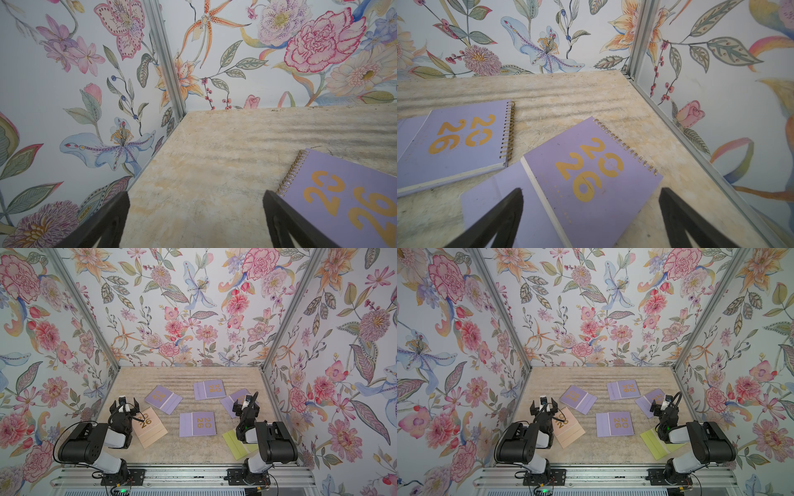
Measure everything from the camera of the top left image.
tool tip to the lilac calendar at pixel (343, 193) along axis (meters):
0.064
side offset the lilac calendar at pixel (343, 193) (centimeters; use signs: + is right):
+19.9
